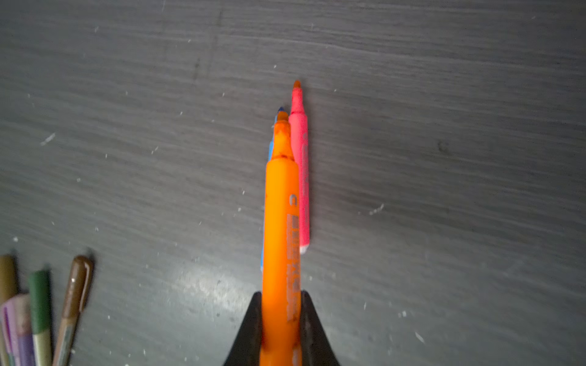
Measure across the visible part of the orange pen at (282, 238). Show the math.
Real size ≈ 1.4 cm
Endpoints: (264, 238), (298, 238)
Size in the image = 298 - 264 = 34 px
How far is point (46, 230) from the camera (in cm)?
23.5
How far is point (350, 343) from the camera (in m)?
0.155
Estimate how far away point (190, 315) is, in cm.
18.8
